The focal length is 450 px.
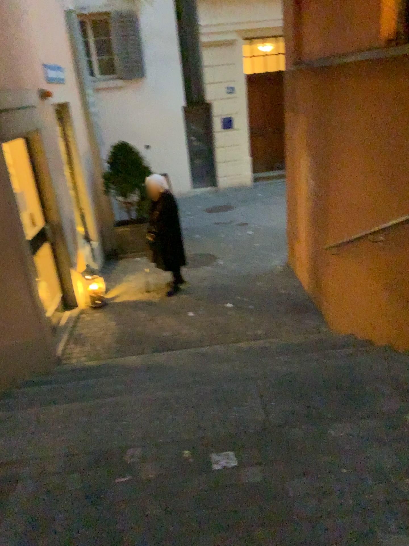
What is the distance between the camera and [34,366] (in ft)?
12.4

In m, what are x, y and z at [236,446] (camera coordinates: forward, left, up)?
(1.93, -0.14, -0.76)

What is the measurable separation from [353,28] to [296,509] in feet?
10.9

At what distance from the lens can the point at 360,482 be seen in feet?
5.53

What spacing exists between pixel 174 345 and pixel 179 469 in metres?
2.52

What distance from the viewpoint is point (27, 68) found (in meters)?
4.55

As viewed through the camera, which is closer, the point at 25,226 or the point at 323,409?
the point at 323,409

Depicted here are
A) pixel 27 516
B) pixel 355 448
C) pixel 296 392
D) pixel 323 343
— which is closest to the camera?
pixel 27 516

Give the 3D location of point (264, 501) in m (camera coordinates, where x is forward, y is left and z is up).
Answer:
(1.65, -0.22, -0.85)

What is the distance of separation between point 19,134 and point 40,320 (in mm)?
1647

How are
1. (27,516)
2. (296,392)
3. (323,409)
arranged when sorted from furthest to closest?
(296,392), (323,409), (27,516)

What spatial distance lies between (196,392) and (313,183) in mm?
2862

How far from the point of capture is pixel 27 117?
4164 millimetres

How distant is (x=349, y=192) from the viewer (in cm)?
352

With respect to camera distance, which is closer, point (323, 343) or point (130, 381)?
point (130, 381)

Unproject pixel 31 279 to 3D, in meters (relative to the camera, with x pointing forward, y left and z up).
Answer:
(3.98, 1.51, -0.11)

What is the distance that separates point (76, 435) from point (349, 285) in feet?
8.27

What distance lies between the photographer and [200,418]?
6.99 ft

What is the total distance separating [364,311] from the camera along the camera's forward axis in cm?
348

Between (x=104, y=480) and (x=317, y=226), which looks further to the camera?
(x=317, y=226)

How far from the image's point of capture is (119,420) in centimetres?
217

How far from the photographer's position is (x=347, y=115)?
11.3 ft

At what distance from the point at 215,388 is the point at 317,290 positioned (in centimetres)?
265
